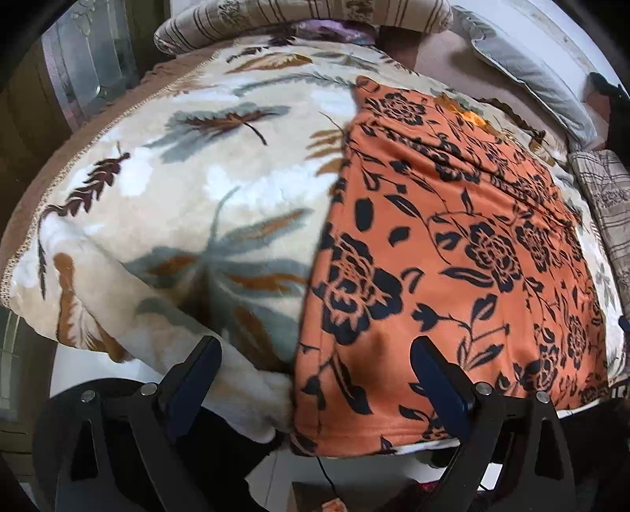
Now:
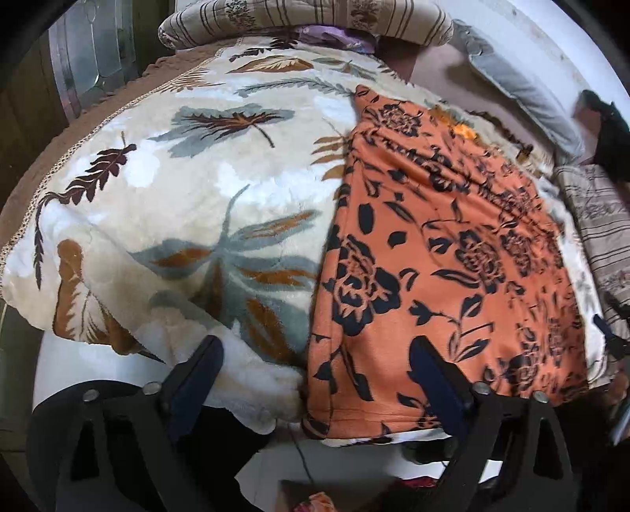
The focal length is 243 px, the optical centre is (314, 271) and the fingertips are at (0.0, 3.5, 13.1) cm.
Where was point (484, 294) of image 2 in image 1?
[498, 293]
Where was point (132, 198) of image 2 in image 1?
[125, 207]
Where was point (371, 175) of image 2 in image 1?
[370, 167]
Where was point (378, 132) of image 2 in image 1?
[378, 122]
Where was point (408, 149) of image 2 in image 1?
[412, 138]
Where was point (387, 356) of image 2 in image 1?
[387, 365]
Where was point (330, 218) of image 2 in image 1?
[323, 216]
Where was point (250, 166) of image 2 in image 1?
[241, 166]
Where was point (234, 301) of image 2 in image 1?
[221, 308]
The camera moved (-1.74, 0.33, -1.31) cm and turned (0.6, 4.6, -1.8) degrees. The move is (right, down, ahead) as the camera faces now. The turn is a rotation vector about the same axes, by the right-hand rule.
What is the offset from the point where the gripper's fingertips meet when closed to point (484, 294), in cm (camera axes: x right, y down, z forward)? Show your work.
Same point in image 1: (498, 293)
Lens distortion: too large to triangulate
Depth by eye ≈ 17.5 cm
Right of the camera ≈ 15.0 cm
Down from the camera ≈ 2.0 cm
Offset = (right, down, depth) − fingertips = (15.0, 2.0, 17.5) − (0.0, 3.5, 13.1) = (15.0, -1.5, 4.4) cm
Would the fingertips close on that exact spot? no
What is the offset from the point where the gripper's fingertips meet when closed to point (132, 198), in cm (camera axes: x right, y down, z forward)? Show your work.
Same point in image 1: (125, 207)
Lens distortion: too large to triangulate
Depth by eye ≈ 15.6 cm
Right of the camera ≈ -15.5 cm
Down from the camera ≈ -6.2 cm
Offset = (right, down, depth) − fingertips = (-15.5, -6.2, 15.6) − (0.0, 3.5, 13.1) = (-15.5, -9.7, 2.5) cm
Would the fingertips close on that exact spot? no
